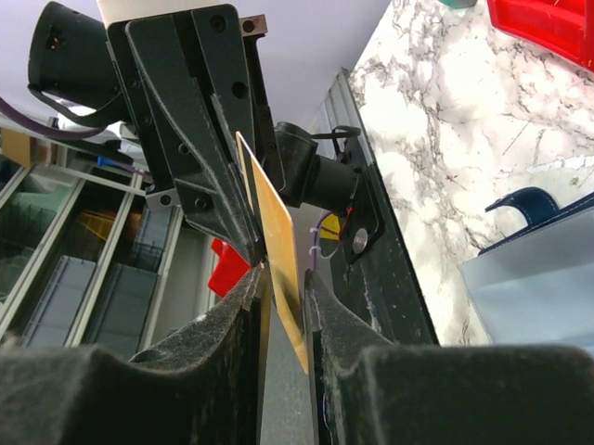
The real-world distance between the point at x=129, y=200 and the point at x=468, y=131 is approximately 260.8 cm.
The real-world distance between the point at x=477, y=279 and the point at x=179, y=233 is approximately 250.1 cm.
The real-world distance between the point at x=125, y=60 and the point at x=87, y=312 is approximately 227.9 cm.
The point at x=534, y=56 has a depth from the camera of 29.8 cm.
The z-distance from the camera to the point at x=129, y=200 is 263.8 cm.
